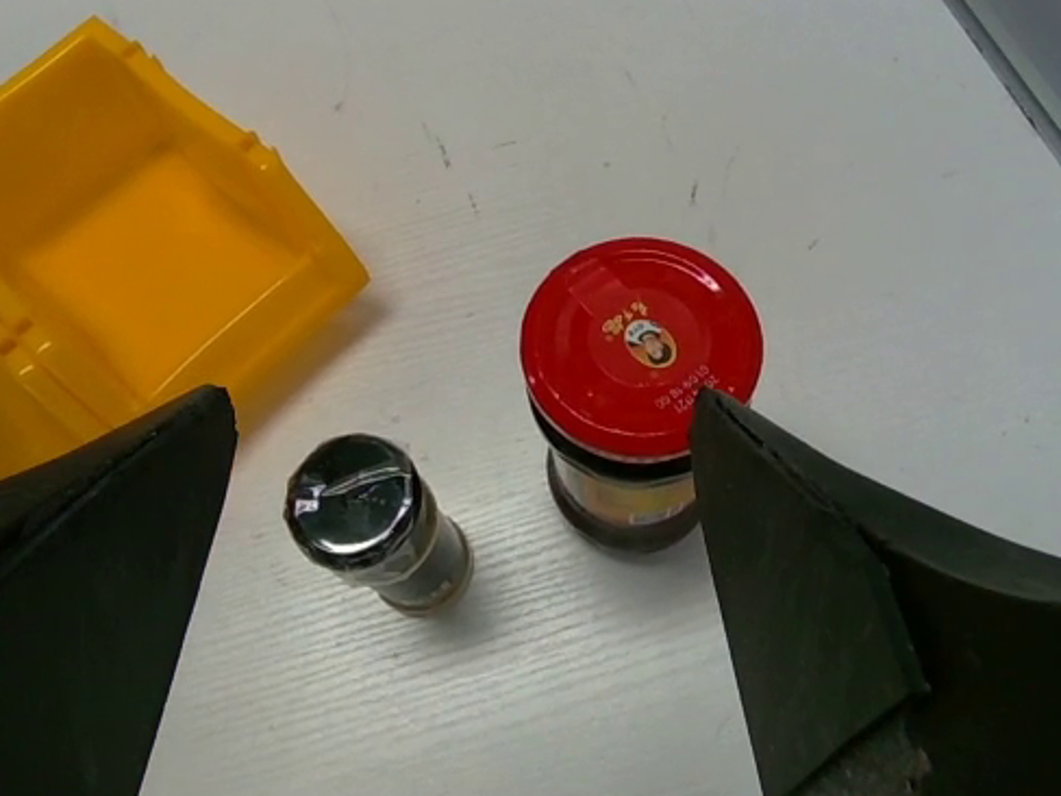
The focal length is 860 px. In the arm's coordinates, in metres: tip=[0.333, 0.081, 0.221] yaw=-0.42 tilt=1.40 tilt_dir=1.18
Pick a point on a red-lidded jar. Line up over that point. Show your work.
Red-lidded jar: at (638, 322)
Going straight down, the gripper lands at: (554, 617)
Offset right in the picture ≈ 0.035 m
Offset up in the picture ≈ 0.054 m
Picture right, in the arm's axes = (cos(yaw), sin(yaw)) = (cos(-0.42), sin(-0.42)) = (0.913, -0.408)
Picture up, in the arm's axes = (-sin(yaw), cos(yaw)) = (0.408, 0.913)
Move = offset right · picture right + offset up · picture up = 0.035 · (0.913, -0.408) + 0.054 · (0.408, 0.913) = (0.054, 0.035) m
Target = tip + move = (0.333, 0.081) + (0.054, 0.035) = (0.387, 0.116) m
Distance to move = √(0.054² + 0.035²) = 0.064 m
Lined up before the move (within 0.02 m)? 0.064 ≥ 0.02, so no
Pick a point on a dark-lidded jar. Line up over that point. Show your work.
Dark-lidded jar: at (362, 514)
Going straight down, the gripper lands at: (554, 617)
Offset right in the picture ≈ -0.047 m
Offset up in the picture ≈ 0.012 m
Picture right, in the arm's axes = (cos(yaw), sin(yaw)) = (cos(-0.42), sin(-0.42)) = (0.913, -0.408)
Picture up, in the arm's axes = (-sin(yaw), cos(yaw)) = (0.408, 0.913)
Move = offset right · picture right + offset up · picture up = -0.047 · (0.913, -0.408) + 0.012 · (0.408, 0.913) = (-0.038, 0.030) m
Target = tip + move = (0.333, 0.081) + (-0.038, 0.030) = (0.295, 0.111) m
Distance to move = √((-0.038)² + 0.030²) = 0.048 m
Lined up before the move (within 0.02 m)? 0.048 ≥ 0.02, so no
